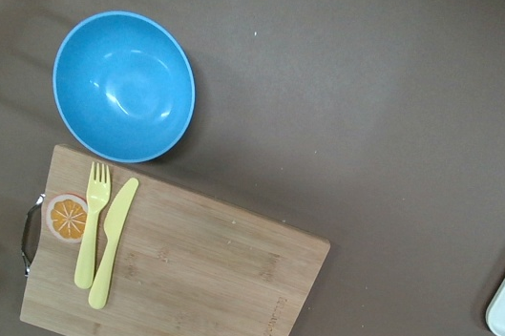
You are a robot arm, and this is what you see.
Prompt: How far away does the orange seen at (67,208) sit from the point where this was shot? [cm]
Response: 42.1cm

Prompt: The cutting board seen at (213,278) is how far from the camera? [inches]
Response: 17.5in

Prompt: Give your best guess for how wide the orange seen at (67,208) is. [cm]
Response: 4.5cm

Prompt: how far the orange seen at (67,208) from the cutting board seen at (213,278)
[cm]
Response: 18.6cm

